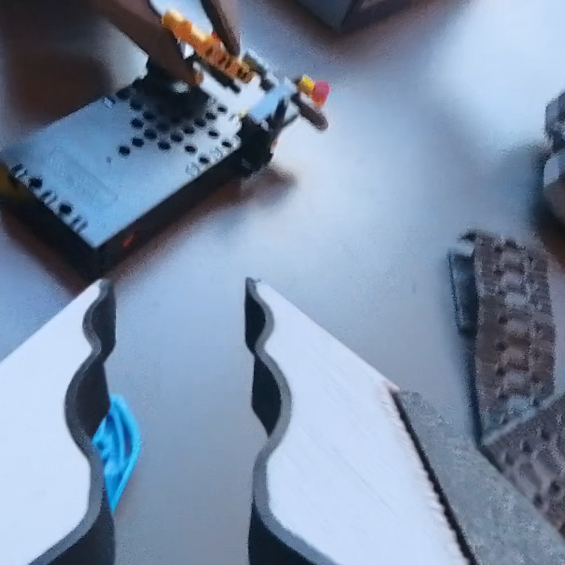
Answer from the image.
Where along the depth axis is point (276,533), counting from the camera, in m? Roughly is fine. 0.07 metres.
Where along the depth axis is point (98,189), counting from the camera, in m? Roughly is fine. 0.20 metres.
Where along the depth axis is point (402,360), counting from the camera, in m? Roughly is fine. 0.24 metres.
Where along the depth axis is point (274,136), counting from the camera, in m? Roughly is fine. 0.25 metres.
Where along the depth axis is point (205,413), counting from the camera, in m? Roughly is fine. 0.19 metres.
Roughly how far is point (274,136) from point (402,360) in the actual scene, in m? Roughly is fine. 0.11 metres.
